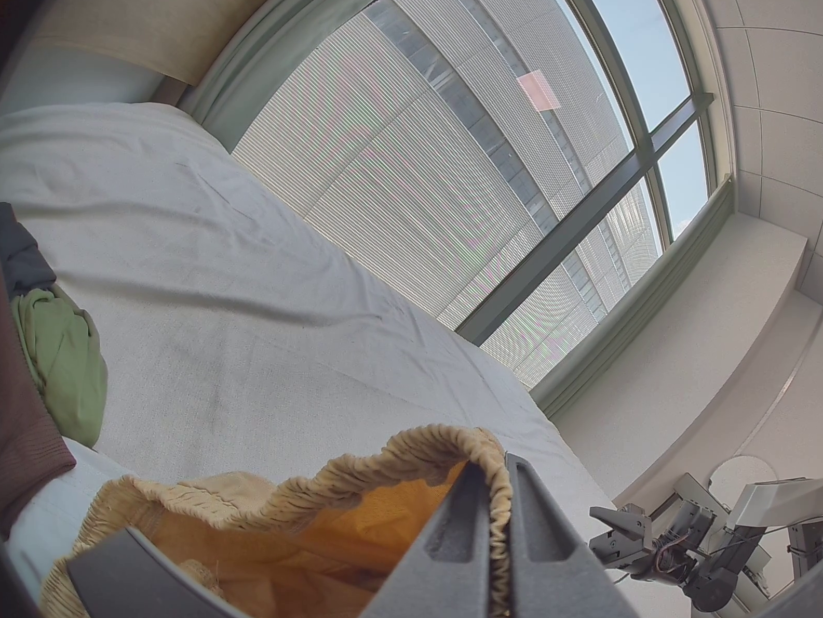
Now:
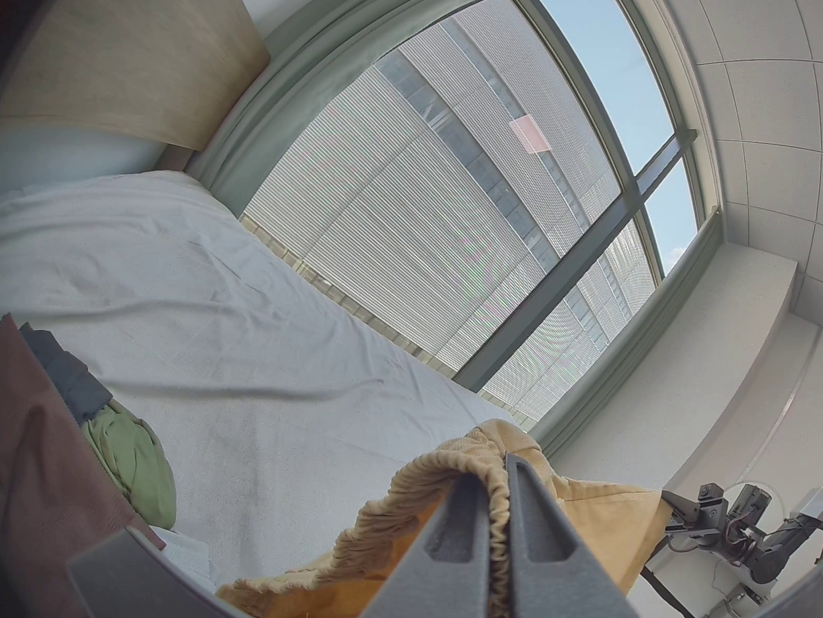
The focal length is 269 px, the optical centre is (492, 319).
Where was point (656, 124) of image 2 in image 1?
[673, 83]
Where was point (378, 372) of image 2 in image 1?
[377, 310]
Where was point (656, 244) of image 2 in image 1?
[667, 206]
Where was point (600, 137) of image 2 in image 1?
[615, 89]
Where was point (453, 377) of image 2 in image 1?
[453, 330]
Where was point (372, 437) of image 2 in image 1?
[367, 370]
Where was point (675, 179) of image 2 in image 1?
[689, 141]
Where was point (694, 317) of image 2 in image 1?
[701, 284]
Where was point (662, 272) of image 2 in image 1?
[671, 236]
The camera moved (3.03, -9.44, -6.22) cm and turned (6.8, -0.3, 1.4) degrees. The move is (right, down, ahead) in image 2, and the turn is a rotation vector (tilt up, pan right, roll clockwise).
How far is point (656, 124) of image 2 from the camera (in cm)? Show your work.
Match in image 1: (673, 83)
Lens distortion: too large to triangulate
Depth by eye ≈ 155.1 cm
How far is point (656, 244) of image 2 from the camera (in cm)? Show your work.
Match in image 1: (667, 206)
Lens distortion: too large to triangulate
Depth by eye ≈ 189.3 cm
